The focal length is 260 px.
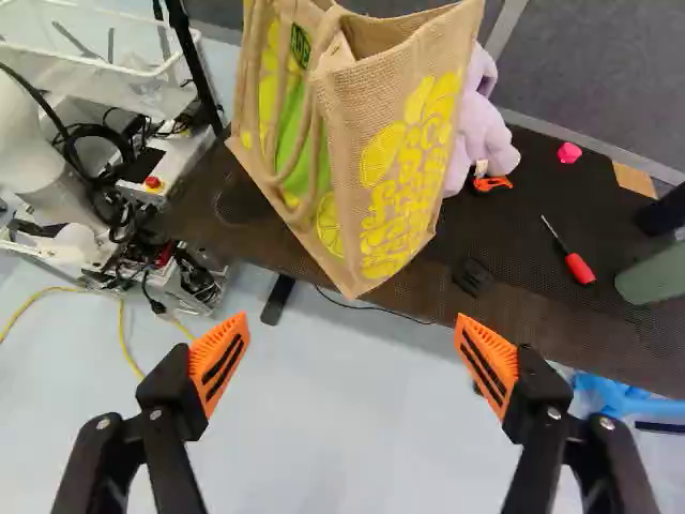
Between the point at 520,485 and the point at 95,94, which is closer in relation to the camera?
the point at 520,485

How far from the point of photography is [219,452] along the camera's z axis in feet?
2.656

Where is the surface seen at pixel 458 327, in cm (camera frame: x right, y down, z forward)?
(7.5, 4.1, 17.9)

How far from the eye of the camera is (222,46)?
709 mm

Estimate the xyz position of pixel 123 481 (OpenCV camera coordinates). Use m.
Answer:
(-0.093, 0.087, 0.101)

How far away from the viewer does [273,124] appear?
418 millimetres

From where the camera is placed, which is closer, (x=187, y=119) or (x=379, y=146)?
(x=379, y=146)

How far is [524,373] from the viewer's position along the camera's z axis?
0.395 ft

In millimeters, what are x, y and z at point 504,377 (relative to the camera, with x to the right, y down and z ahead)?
(74, 53, 123)

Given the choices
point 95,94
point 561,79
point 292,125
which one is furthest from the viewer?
point 561,79

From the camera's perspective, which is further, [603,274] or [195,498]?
[603,274]

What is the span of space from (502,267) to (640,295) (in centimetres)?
25.8

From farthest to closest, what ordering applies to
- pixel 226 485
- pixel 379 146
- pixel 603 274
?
pixel 226 485, pixel 603 274, pixel 379 146

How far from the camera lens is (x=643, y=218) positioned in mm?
585

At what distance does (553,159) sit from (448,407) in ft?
2.817

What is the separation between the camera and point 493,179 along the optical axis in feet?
1.867

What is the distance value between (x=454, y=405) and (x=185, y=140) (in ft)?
4.009

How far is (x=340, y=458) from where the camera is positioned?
2.733 feet

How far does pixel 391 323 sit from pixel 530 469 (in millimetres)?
982

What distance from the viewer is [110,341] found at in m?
0.919

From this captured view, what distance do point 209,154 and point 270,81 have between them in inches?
8.95

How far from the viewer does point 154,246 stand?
28.93 inches

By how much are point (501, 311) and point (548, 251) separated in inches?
7.53
